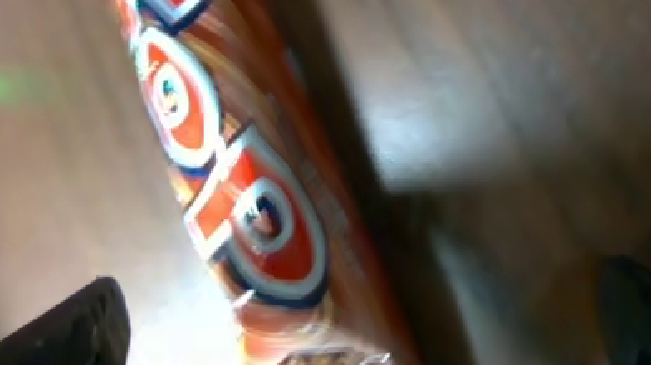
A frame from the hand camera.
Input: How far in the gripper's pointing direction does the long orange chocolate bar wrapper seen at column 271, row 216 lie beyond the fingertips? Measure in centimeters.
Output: 1.4
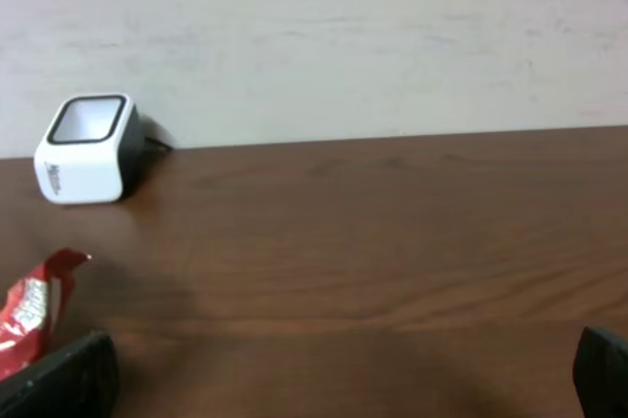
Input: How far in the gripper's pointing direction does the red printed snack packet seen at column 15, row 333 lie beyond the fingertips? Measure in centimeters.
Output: 7.0
